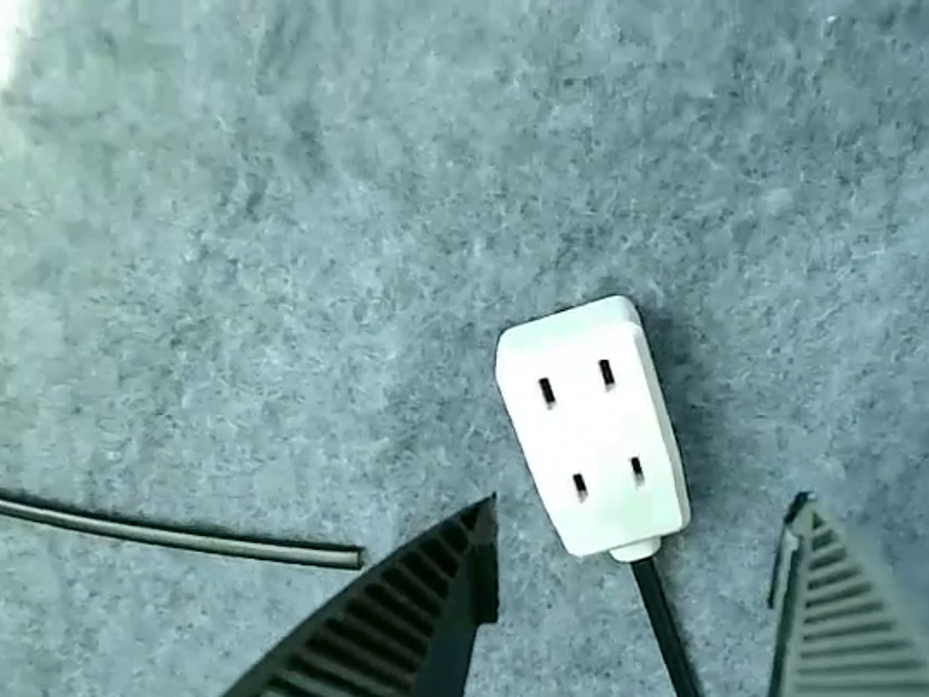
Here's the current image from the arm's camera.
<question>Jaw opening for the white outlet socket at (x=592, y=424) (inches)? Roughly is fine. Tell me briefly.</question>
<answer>Close to 1 inch.</answer>
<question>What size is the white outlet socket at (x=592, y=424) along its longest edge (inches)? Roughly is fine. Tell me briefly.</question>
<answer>I'd say 2 inches.</answer>
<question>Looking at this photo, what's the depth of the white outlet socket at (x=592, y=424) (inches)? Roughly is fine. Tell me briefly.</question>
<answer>Around 6 inches.</answer>
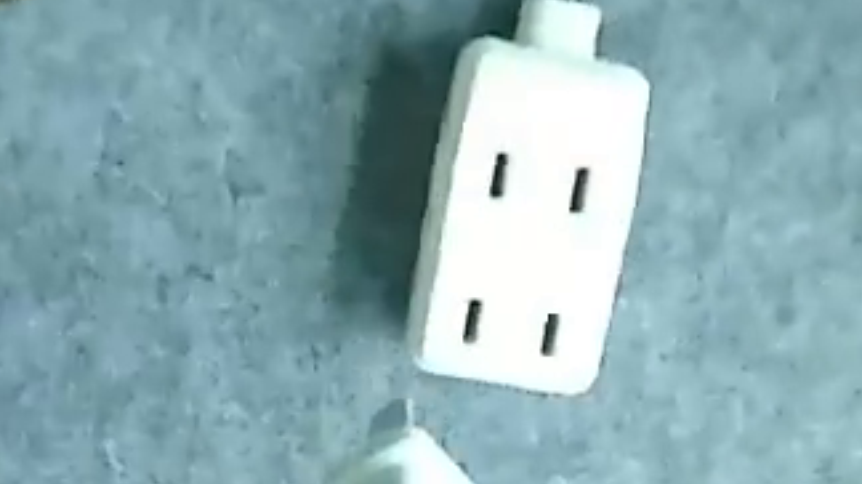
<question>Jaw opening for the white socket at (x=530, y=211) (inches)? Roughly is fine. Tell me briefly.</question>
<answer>Close to 1 inch.</answer>
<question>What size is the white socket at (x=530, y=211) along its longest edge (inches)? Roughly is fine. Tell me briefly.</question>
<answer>I'd say 2 inches.</answer>
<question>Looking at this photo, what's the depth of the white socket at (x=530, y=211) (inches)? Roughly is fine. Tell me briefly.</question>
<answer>Around 7 inches.</answer>
